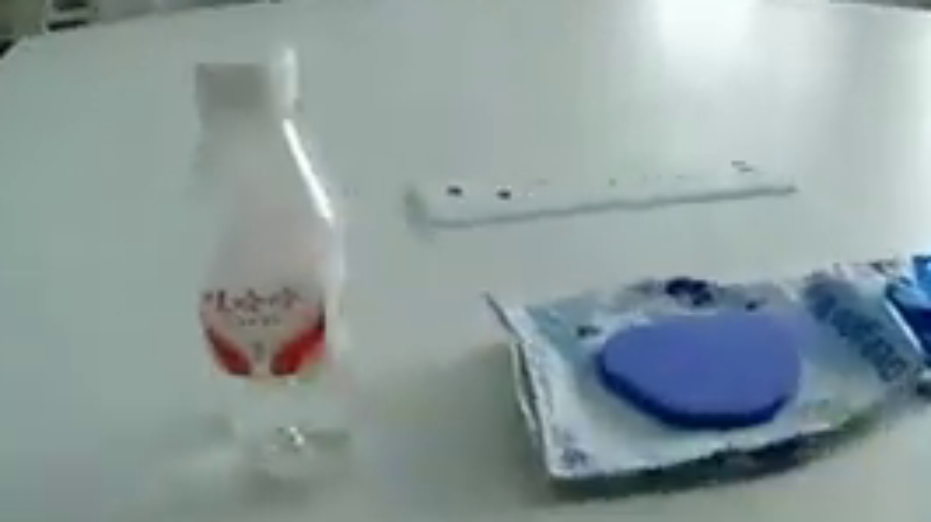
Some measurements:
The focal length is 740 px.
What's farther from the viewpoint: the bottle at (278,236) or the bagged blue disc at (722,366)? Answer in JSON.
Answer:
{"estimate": "bagged blue disc"}
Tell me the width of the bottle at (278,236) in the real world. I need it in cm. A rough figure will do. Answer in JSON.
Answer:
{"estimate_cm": 4}
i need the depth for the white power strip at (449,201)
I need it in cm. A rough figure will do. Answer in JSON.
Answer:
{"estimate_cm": 48}
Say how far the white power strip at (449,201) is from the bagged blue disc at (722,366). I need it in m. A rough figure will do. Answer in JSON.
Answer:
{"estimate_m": 0.21}
